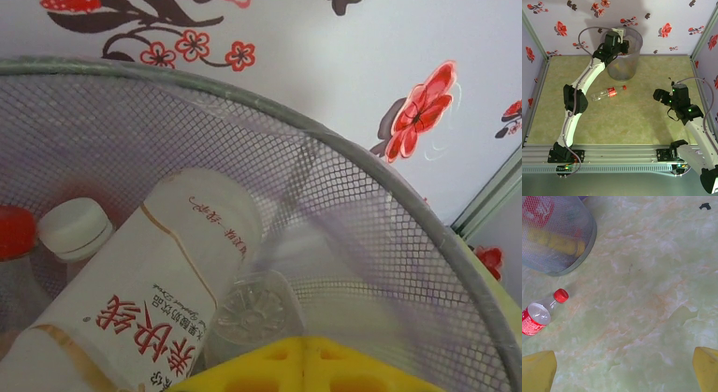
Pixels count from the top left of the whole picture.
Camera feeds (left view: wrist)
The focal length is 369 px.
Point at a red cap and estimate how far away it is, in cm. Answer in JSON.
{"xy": [11, 232], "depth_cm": 17.1}
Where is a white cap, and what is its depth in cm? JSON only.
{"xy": [75, 227], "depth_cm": 18.2}
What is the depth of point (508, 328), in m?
0.133
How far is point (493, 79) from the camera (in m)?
0.398
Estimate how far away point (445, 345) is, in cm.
14.8
